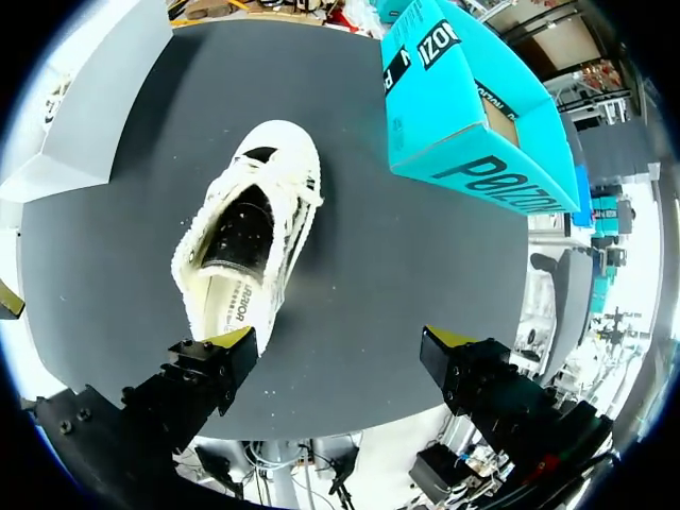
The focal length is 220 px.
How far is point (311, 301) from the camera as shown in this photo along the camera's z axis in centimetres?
25.2

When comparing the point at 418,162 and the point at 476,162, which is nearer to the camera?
the point at 476,162

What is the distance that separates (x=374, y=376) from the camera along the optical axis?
11.09 inches

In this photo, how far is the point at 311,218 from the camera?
0.744 feet

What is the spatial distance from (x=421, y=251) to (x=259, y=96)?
0.985 feet

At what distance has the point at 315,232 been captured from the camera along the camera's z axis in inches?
9.86

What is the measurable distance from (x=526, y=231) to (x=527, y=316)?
1478 mm

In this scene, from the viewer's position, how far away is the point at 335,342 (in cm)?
26.2

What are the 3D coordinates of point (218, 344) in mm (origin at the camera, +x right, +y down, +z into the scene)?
(-50, 38, 76)

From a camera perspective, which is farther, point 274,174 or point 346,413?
point 346,413

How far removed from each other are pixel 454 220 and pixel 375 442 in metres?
1.633

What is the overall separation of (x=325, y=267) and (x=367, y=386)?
184mm

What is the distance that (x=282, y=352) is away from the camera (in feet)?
0.795

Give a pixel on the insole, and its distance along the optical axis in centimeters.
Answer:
(236, 302), 20.0 centimeters

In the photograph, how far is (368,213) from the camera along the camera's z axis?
0.270 meters

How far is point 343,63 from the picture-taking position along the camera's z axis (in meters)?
0.252

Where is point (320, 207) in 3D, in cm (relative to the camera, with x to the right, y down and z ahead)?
(-2.4, -5.1, 25.1)

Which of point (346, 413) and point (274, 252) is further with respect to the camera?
point (346, 413)
